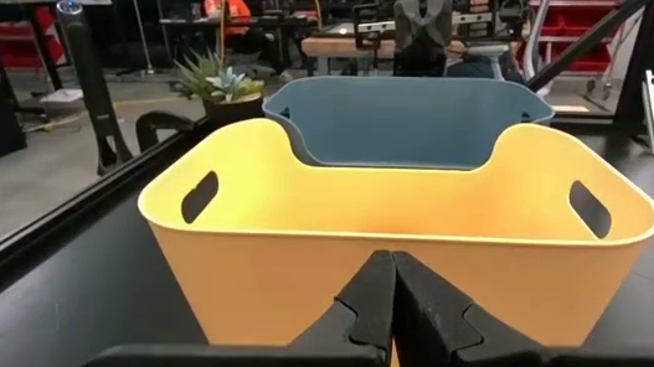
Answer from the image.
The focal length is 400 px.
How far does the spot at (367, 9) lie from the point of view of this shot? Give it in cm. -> 56.3 centimeters
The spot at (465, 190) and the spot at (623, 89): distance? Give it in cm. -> 57.1 centimeters
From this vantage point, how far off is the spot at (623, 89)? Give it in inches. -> 28.0 inches
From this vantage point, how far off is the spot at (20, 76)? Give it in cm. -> 498.9 centimeters
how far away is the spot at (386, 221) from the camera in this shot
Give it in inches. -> 15.4 inches
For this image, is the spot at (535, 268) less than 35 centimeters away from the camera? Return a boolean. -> true
